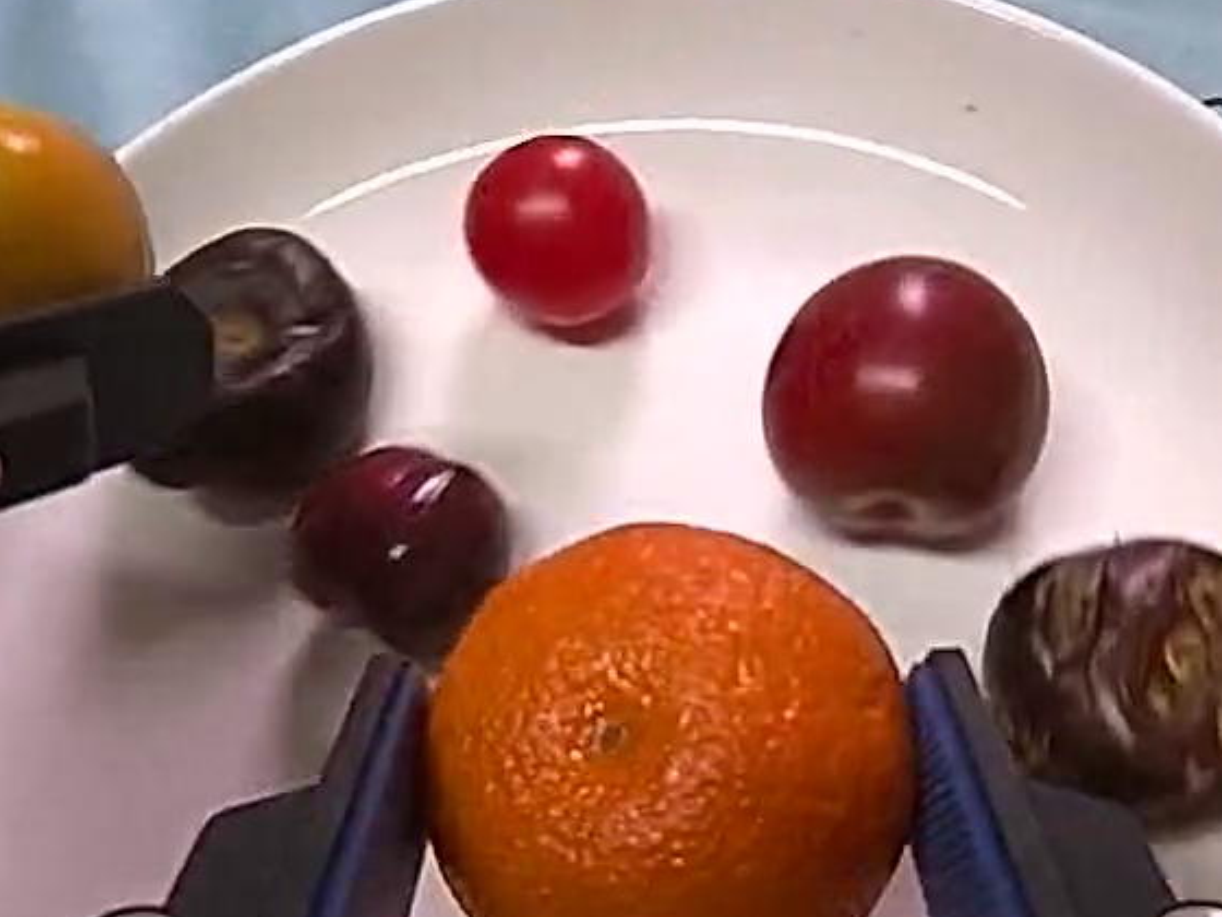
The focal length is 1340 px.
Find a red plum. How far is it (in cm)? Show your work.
Position in the image: (908, 400)
Edges: (890, 543), (922, 257)
Apparent size = √((922 - 890)² + (543 - 257)²) = 288 px
True size ≈ 4.1 cm
Distance = focal length · true size / apparent size = 1340 · 4.1 / 288 = 19.1 cm
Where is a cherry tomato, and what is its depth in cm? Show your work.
Position in the image: (559, 230)
Edges: (558, 134), (558, 339)
Apparent size = 339 - 134 = 205 px
True size ≈ 3.4 cm
Distance = focal length · true size / apparent size = 1340 · 3.4 / 205 = 22.2 cm
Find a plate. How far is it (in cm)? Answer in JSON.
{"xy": [1133, 105], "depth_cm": 20.7}
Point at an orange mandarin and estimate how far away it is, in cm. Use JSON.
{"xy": [675, 765], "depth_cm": 10.2}
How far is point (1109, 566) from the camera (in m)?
0.17
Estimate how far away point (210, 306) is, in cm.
21.3
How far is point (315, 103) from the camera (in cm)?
24.3
